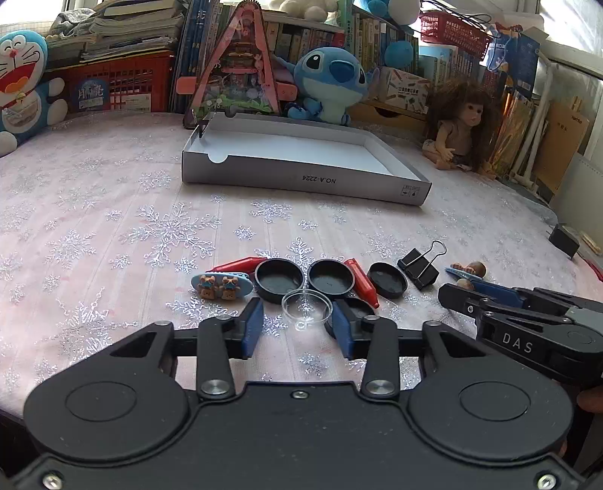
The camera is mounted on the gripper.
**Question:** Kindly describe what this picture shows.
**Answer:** A black gripper reaches toward a cluster of small items on a snowflake-patterned tablecloth, with an open shallow box behind them and toys and books lining the back of the table.

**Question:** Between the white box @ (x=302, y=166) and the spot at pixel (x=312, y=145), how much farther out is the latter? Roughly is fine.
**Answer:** ~0.17 m

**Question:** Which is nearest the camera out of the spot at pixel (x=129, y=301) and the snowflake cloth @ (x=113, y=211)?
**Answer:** the spot at pixel (x=129, y=301)

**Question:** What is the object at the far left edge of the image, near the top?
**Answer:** A blue and white cartoon cat toy.

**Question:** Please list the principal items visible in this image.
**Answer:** The view contains a shallow box, black round caps, a binder clip, small red objects, plush toys, a doll, books, baskets and gripper jaws on or around a snowflake-patterned cloth.

